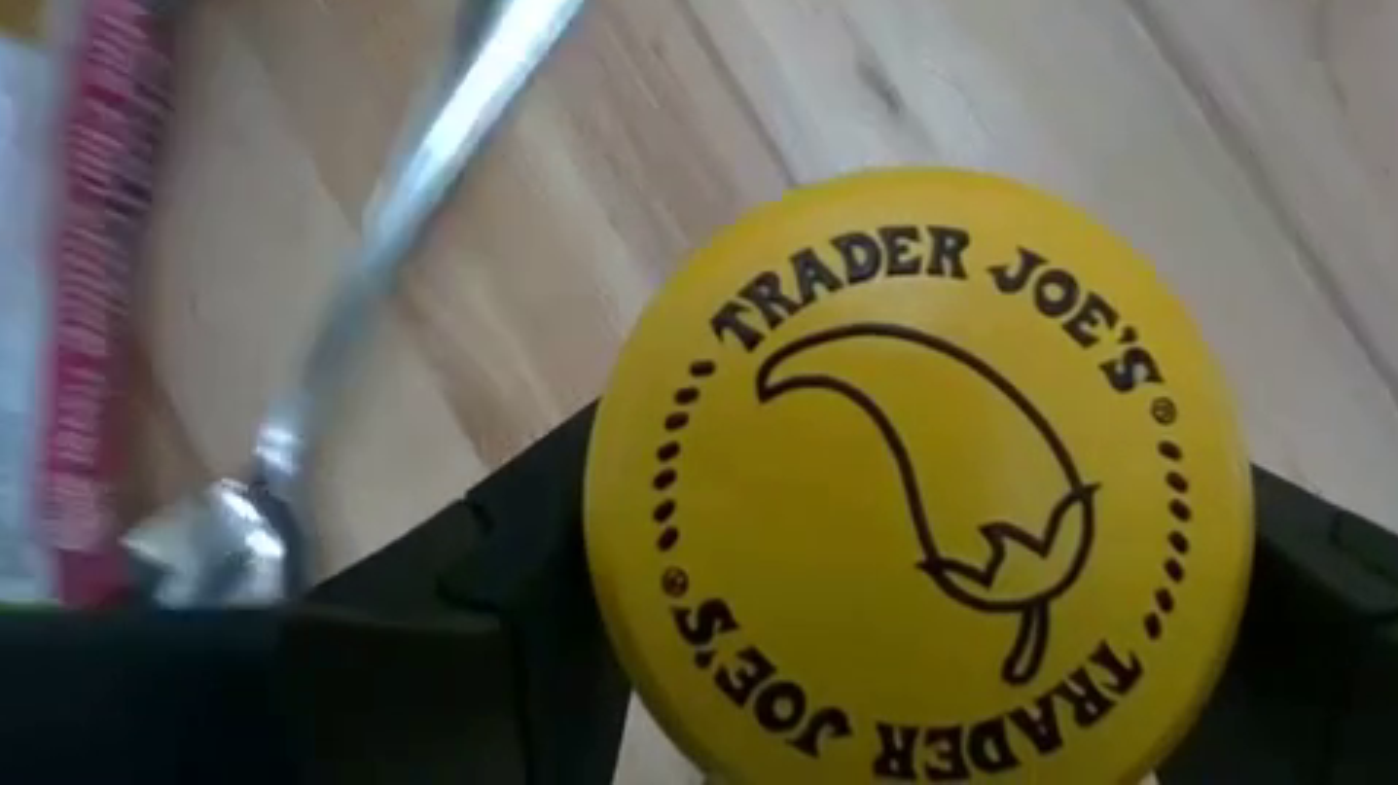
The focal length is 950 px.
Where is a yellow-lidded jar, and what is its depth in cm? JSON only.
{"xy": [914, 474], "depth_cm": 6.9}
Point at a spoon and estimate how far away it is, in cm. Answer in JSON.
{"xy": [375, 234], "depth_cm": 18.1}
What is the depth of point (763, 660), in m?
0.067
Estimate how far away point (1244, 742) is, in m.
0.070
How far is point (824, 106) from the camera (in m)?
0.186
